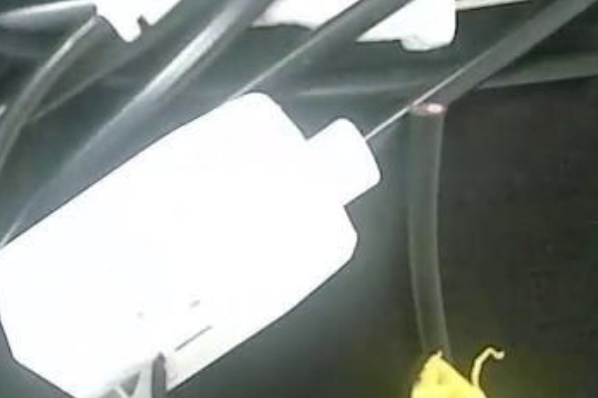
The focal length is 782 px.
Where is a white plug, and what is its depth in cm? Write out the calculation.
Pixel: (187, 245)
Opposite edges: (20, 361), (359, 134)
Size in the image = sqrt((359 - 20)**2 + (361 - 134)**2) = 408 px
Real size ~ 6.0 cm
Distance from the camera = focal length * real size / size in the image = 782 * 6.0 / 408 = 11.5 cm
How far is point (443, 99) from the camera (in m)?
0.116
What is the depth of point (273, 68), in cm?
10.9
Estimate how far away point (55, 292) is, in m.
0.112
